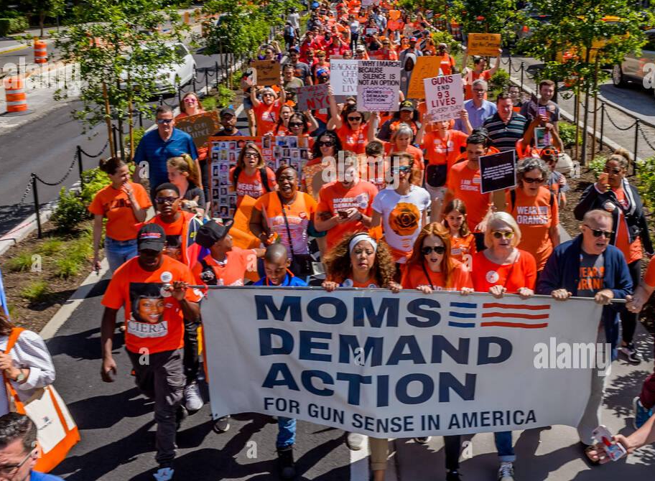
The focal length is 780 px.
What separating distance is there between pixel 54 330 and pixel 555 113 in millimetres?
8081

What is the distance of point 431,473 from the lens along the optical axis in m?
5.79

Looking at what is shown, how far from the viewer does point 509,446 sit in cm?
561

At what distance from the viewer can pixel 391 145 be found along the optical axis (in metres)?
10.9

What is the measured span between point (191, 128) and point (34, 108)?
680 inches

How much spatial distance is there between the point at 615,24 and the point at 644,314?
7.38 metres

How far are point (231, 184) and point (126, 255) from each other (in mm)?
2624

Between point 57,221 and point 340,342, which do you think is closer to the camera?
point 340,342

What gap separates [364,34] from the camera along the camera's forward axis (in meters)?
29.7

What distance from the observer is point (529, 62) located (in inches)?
1288

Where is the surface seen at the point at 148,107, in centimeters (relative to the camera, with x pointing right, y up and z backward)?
(-291, 217, -1267)

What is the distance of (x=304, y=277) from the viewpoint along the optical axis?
752 centimetres

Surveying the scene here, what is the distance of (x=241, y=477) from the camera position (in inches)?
231

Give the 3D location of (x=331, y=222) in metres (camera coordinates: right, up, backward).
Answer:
(0.04, 0.17, -7.48)

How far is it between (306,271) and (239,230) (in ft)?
2.51

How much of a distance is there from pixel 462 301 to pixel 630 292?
1.53 m

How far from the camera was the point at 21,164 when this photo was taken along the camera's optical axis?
58.3 ft

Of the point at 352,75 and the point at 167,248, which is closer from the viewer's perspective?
the point at 167,248

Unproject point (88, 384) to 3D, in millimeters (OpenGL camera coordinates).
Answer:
(-2204, -1327, -7343)

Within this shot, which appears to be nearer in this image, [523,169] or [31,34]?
[523,169]

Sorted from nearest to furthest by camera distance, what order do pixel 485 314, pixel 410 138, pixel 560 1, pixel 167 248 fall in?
pixel 485 314, pixel 167 248, pixel 410 138, pixel 560 1

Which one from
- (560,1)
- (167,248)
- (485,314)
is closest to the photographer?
(485,314)

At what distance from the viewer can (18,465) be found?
3.54 m
